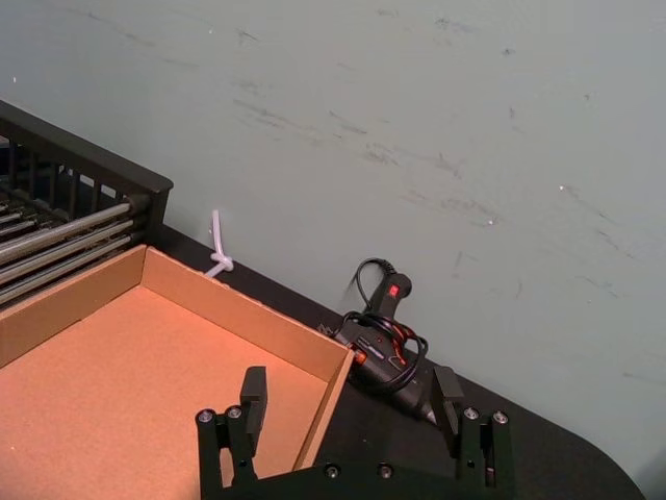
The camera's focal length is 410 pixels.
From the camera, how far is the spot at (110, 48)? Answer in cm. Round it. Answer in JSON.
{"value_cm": 42}
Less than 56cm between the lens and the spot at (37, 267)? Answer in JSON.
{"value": true}
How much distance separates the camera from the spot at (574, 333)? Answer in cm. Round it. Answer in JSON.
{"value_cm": 38}
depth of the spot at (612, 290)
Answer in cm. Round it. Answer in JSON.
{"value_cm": 36}
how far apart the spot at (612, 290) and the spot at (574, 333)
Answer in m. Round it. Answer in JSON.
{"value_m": 0.05}
